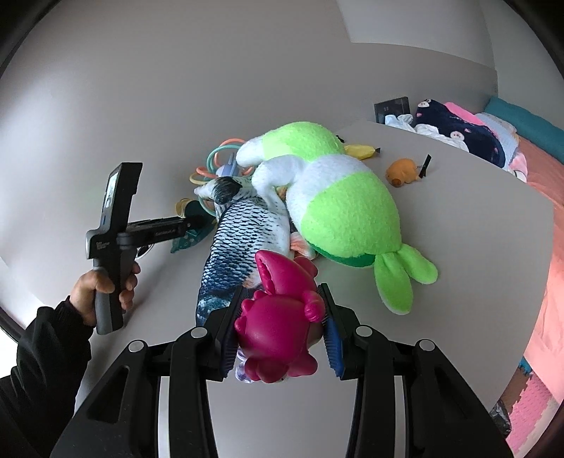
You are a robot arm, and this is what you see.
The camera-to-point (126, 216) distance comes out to twenty centimetres.
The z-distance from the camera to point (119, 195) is nineteen centimetres.
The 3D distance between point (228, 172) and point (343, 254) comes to nineteen centimetres.
